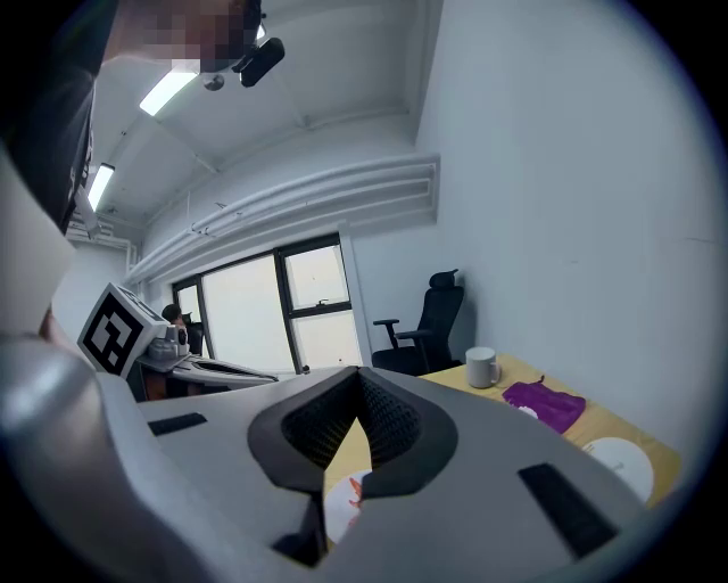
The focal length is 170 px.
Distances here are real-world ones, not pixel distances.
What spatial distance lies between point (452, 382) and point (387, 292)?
1342 mm

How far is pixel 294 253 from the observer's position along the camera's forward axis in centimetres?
213.8

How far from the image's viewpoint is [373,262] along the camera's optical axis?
5.855 feet

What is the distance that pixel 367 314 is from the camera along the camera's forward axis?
5.860 feet

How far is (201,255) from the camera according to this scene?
201.3 cm

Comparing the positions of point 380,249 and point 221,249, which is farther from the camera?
point 221,249

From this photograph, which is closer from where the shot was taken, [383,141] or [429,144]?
[429,144]

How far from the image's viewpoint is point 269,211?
1.57 m

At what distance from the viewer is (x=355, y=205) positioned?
1.80m

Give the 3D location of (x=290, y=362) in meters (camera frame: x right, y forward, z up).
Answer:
(-0.930, 2.151, -1.075)

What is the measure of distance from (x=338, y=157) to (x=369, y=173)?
0.62 metres

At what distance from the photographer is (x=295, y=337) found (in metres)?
2.15

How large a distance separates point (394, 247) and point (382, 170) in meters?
0.76

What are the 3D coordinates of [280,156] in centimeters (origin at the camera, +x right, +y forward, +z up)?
(-96.9, 173.9, 159.1)

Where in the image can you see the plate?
(339, 518)

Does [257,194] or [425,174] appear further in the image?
[425,174]

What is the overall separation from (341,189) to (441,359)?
67.11 inches

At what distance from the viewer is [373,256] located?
5.858ft
